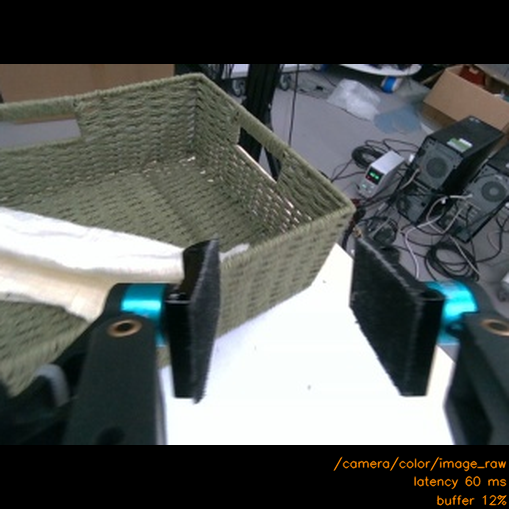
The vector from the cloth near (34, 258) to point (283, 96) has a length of 213.4 centimeters.
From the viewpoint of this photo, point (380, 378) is 32.8 centimeters away.
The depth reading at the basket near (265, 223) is 41.0 centimeters.
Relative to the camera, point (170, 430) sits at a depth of 26.8 centimeters.
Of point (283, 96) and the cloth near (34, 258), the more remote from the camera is point (283, 96).
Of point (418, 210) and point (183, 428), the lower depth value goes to point (183, 428).
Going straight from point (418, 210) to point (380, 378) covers 134.2 centimeters.
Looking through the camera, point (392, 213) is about 155.6 centimeters away.
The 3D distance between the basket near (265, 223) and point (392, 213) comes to 130.4 centimeters.
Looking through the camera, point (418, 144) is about 204.8 centimeters away.
